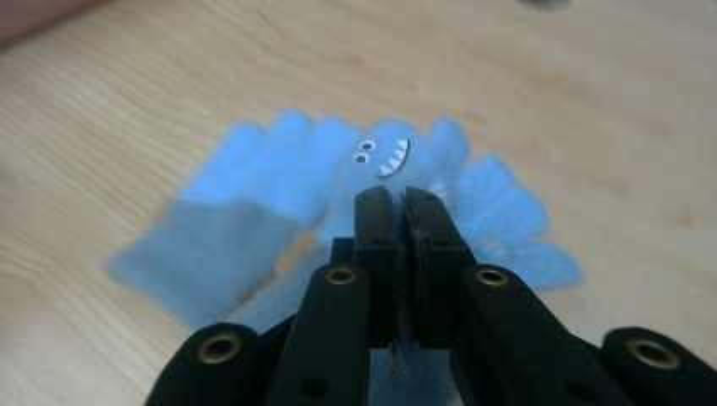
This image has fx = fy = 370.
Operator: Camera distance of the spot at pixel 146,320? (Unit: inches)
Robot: approximately 6.1 inches
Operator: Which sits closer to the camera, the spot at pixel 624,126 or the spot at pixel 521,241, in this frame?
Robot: the spot at pixel 521,241
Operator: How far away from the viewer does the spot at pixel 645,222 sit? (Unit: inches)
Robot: approximately 7.4 inches
